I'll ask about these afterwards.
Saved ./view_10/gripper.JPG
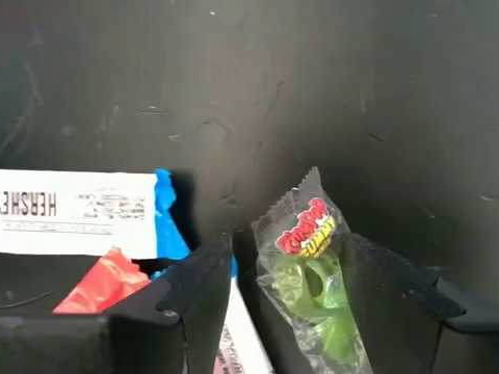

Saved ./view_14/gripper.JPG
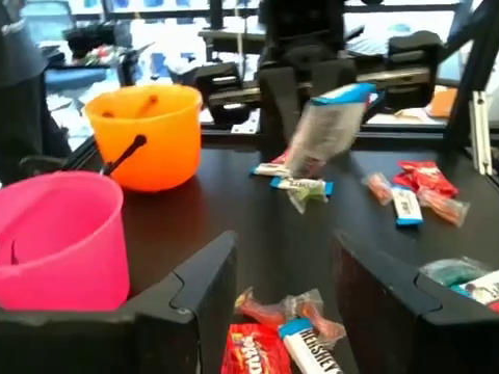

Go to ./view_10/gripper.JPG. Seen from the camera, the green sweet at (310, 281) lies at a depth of 110mm.
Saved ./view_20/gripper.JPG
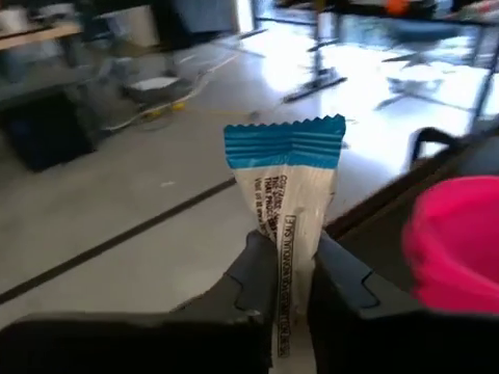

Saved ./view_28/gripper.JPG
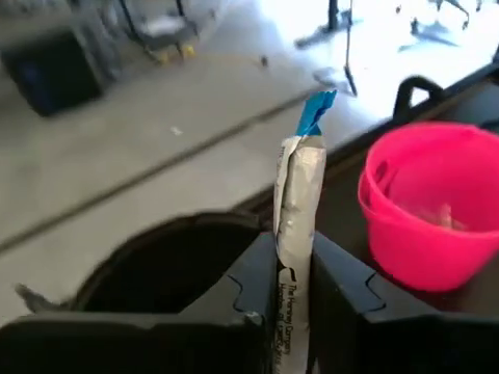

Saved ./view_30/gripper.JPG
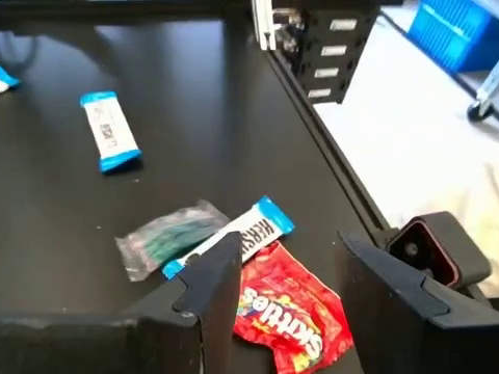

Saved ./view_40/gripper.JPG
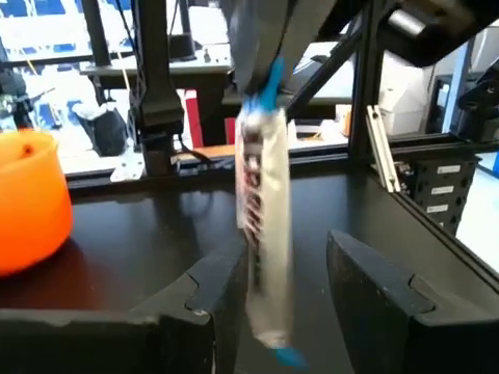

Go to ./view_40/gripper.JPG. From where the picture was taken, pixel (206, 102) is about 913mm away.
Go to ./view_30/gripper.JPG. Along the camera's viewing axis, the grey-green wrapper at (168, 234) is 226mm out.
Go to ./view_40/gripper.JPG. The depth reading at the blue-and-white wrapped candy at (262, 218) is 101mm.
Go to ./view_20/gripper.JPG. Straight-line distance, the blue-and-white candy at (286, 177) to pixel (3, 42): 2898mm.
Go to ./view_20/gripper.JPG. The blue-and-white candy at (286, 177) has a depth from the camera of 91mm.
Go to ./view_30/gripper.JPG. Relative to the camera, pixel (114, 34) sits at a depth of 399mm.
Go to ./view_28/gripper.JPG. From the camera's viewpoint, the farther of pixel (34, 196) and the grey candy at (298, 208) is pixel (34, 196).
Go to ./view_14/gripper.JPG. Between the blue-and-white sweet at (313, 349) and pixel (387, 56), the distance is 251mm.
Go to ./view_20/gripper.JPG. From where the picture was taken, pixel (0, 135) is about 2828mm away.
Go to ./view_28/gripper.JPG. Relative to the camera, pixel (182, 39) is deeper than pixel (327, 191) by 2707mm.
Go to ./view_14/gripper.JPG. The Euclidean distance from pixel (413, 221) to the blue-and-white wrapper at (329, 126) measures 347mm.
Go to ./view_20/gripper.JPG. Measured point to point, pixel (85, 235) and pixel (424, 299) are 1822mm apart.
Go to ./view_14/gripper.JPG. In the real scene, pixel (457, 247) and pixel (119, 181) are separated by 479mm, point to point.
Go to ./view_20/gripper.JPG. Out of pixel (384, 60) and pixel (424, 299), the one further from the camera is pixel (384, 60).
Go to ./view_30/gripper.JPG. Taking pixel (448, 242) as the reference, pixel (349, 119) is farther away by 1398mm.
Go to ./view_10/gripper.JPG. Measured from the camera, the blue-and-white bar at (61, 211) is 127mm away.
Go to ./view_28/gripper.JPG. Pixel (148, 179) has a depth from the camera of 1852mm.
